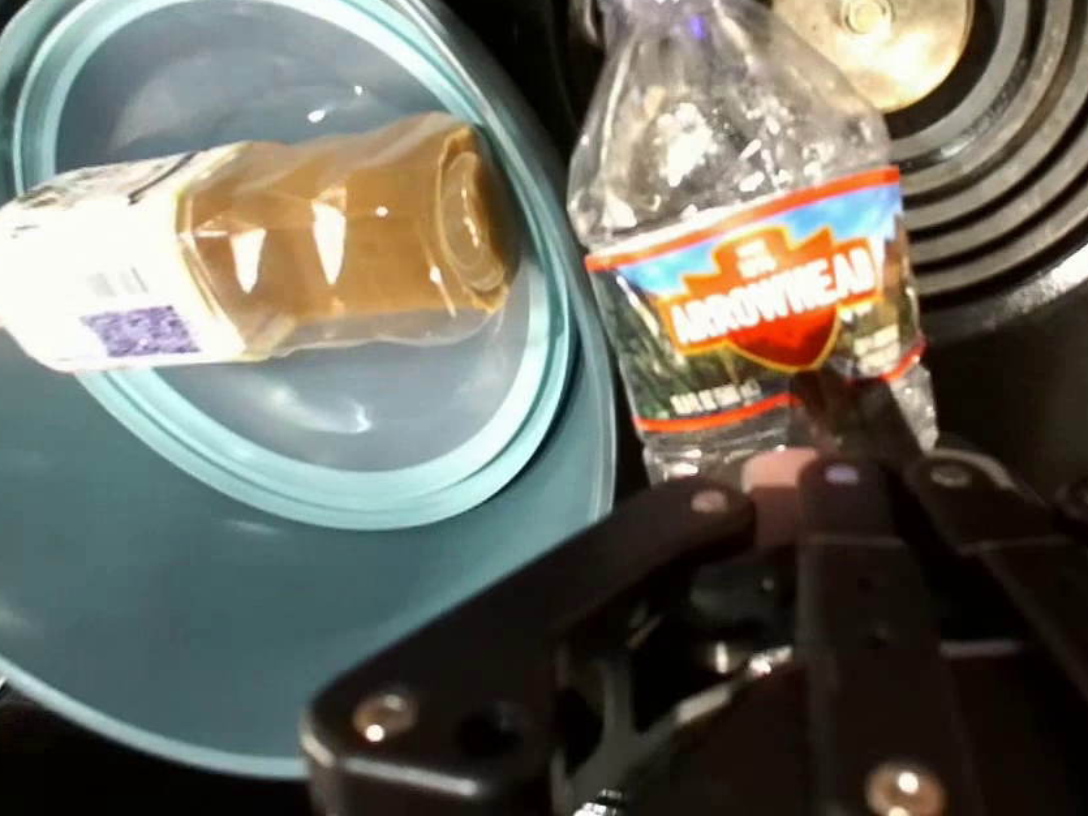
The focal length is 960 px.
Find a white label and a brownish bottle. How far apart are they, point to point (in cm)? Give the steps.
White label: pixel (93, 292), depth ~ 28.6 cm
Brownish bottle: pixel (249, 250), depth ~ 27.2 cm
Gap in the image plane ~ 5.4 cm
Depth gap = 28.6 - 27.2 = 1.4 cm
Total distance = sqrt(gap in the image plane**2 + depth gap**2) = sqrt(5.4**2 + 1.4**2) = 5.6 cm
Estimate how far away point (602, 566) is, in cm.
10.8
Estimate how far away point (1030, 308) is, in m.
0.337
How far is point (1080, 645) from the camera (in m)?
0.089
